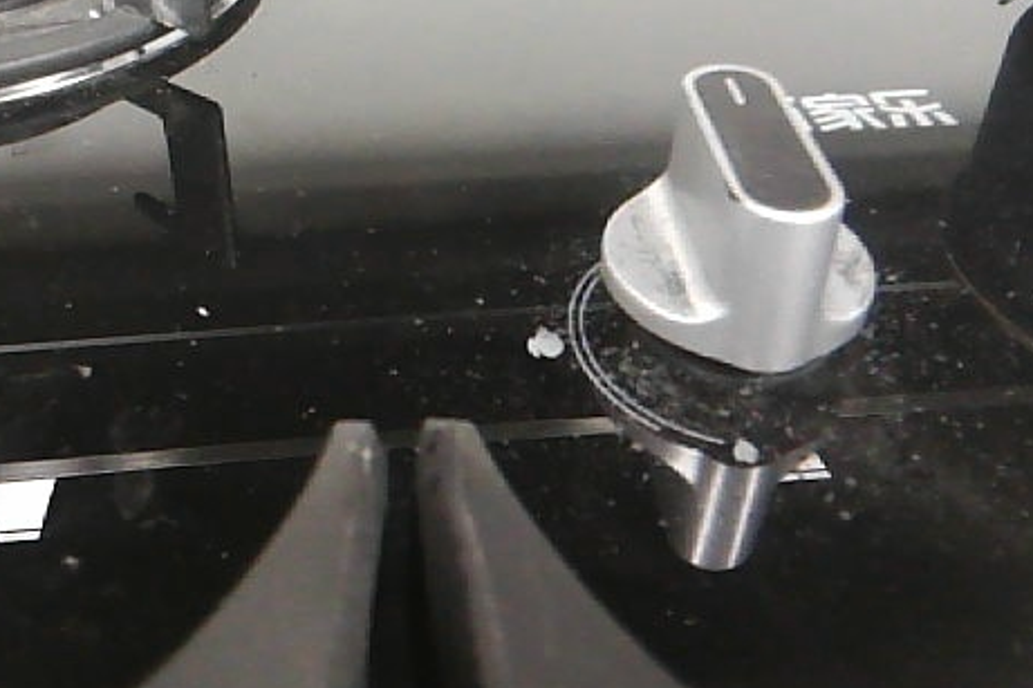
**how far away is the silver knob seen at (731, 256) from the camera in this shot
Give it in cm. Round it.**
Roughly 16 cm.

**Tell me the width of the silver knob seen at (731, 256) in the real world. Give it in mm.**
The silver knob seen at (731, 256): about 37 mm.

